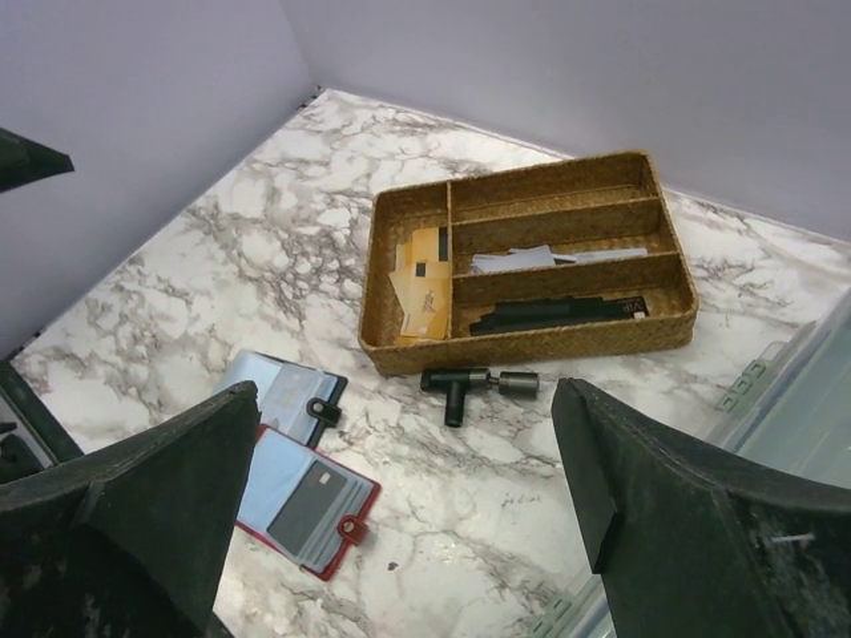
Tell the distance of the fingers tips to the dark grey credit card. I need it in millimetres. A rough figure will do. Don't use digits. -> four hundred twenty-four millimetres
